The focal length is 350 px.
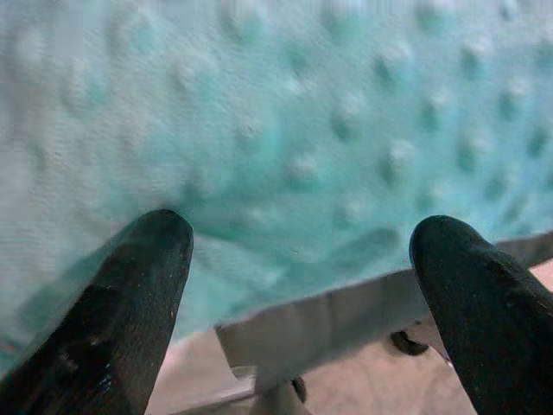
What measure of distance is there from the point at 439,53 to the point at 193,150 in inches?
2.82

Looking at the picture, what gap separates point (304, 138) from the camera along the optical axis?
9.4 centimetres

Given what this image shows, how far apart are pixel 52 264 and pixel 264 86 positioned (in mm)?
76

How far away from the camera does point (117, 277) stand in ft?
0.220

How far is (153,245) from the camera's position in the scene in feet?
0.258

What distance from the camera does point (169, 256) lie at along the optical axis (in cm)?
8.2

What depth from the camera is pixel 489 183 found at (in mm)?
118

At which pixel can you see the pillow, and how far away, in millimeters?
[285,130], 92 millimeters

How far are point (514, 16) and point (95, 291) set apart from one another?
12.6 cm

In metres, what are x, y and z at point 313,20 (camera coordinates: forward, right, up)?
(0.084, 0.008, 0.045)

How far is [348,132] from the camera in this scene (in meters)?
0.096

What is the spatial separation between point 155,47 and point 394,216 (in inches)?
3.30

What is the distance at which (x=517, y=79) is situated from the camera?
0.104 meters

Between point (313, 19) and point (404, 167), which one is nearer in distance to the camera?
point (313, 19)

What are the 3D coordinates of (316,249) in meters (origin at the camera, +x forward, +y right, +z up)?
(0.115, 0.012, -0.014)

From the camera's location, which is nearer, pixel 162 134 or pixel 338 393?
pixel 162 134

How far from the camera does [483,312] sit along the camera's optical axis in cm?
6.9

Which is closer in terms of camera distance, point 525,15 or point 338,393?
point 525,15
